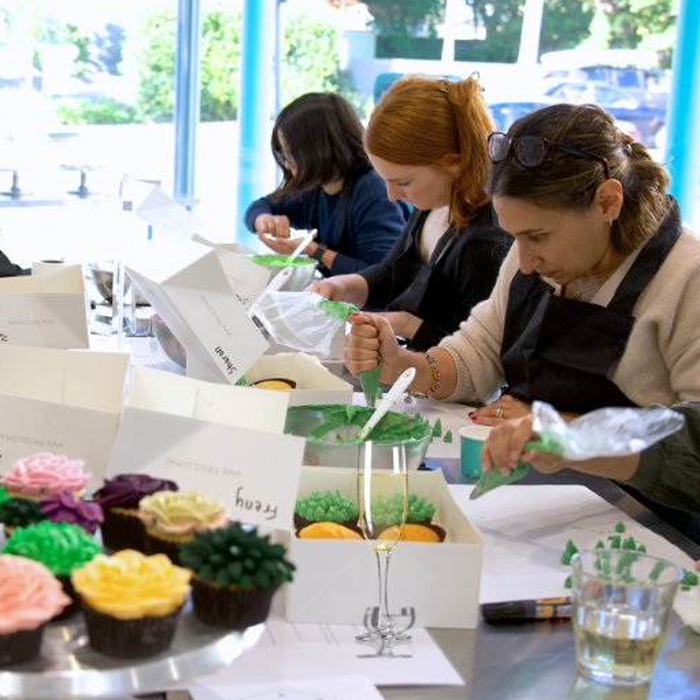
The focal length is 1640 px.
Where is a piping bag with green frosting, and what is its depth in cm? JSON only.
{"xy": [586, 437], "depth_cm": 133.0}
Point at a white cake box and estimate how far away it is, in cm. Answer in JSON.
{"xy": [411, 569], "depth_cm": 135.6}
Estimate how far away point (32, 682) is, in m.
1.039
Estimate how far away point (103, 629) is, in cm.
107.4
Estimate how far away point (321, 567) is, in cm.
136.2
